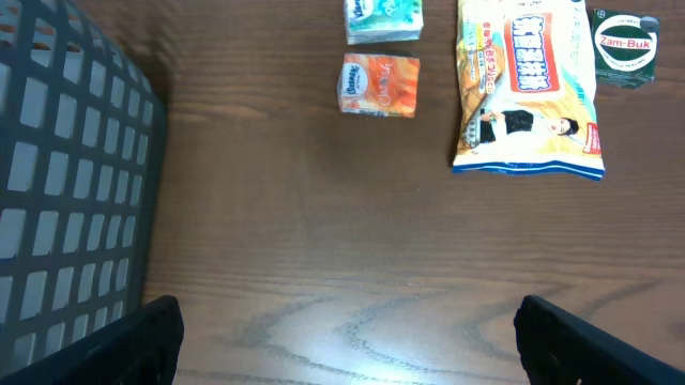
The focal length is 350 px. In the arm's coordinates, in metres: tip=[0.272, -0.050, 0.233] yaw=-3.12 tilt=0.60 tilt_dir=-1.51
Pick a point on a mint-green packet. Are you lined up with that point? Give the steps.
Mint-green packet: pixel (381, 20)
Going straight down, the gripper lands at: (351, 263)
Error right in the picture ≈ 0.028 m
Error up in the picture ≈ 0.228 m
Picture right, in the arm's axes = (cos(yaw), sin(yaw)) = (cos(-3.12), sin(-3.12)) = (-1.000, -0.022)
Picture up, in the arm's axes = (-sin(yaw), cos(yaw)) = (0.022, -1.000)
Move = error right · picture right + error up · picture up = 0.028 · (-1.000, -0.022) + 0.228 · (0.022, -1.000) = (-0.023, -0.229) m
Goal = tip + move = (0.272, -0.050) + (-0.023, -0.229) = (0.249, -0.279) m
Distance to move = √((-0.023)² + (-0.229)²) = 0.230 m
Lined up (within 0.02 m)? 0.230 ≥ 0.02, so no
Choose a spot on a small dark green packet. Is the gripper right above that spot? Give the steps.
Small dark green packet: pixel (624, 31)
Going straight down, the gripper lands at: (351, 263)
Error right in the picture ≈ 0.256 m
Error up in the picture ≈ 0.217 m
Picture right, in the arm's axes = (cos(yaw), sin(yaw)) = (cos(-3.12), sin(-3.12)) = (-1.000, -0.022)
Picture up, in the arm's axes = (-sin(yaw), cos(yaw)) = (0.022, -1.000)
Move = error right · picture right + error up · picture up = 0.256 · (-1.000, -0.022) + 0.217 · (0.022, -1.000) = (-0.251, -0.223) m
Goal = tip + move = (0.272, -0.050) + (-0.251, -0.223) = (0.021, -0.273) m
Distance to move = √((-0.251)² + (-0.223)²) = 0.336 m
Lined up (within 0.02 m)? 0.336 ≥ 0.02, so no
